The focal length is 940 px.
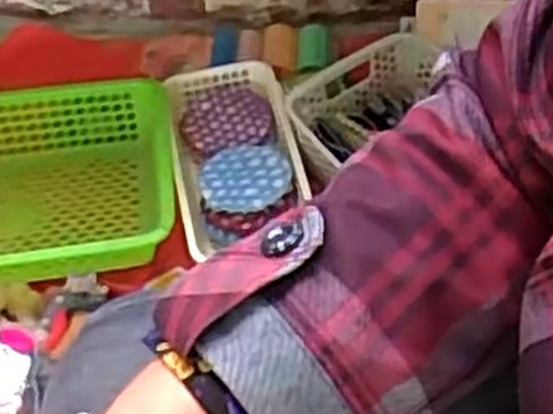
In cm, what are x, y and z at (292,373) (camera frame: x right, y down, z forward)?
(0.6, 5.7, 32.8)

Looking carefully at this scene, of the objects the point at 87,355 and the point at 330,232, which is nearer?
the point at 330,232

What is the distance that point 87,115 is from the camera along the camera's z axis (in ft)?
3.584

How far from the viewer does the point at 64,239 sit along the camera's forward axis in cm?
104.7

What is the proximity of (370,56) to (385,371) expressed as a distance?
0.740 meters

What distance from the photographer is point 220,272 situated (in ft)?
1.144

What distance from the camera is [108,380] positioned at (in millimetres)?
398

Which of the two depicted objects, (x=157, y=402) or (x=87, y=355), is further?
(x=87, y=355)

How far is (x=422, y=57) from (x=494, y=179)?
72.2cm

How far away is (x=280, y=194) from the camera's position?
0.998 meters

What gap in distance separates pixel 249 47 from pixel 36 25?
270 millimetres

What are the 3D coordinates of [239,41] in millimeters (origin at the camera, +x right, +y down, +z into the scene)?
(-47, -215, 1222)

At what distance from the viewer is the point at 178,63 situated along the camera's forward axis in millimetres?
1215

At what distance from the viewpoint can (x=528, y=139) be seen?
0.341 meters

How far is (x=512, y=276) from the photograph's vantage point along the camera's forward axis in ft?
1.160

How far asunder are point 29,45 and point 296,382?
988 mm

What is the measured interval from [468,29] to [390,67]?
107 mm

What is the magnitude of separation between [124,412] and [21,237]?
0.741m

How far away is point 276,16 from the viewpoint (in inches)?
47.48

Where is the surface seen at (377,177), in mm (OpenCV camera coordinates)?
(40, -12, 366)
